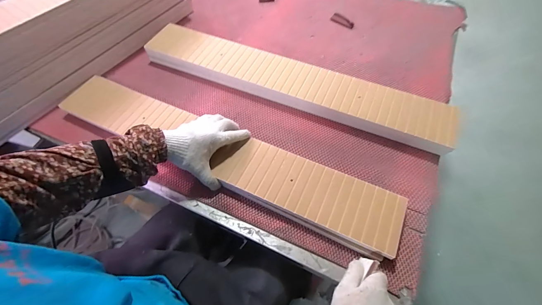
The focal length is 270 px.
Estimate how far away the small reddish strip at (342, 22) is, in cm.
80.8
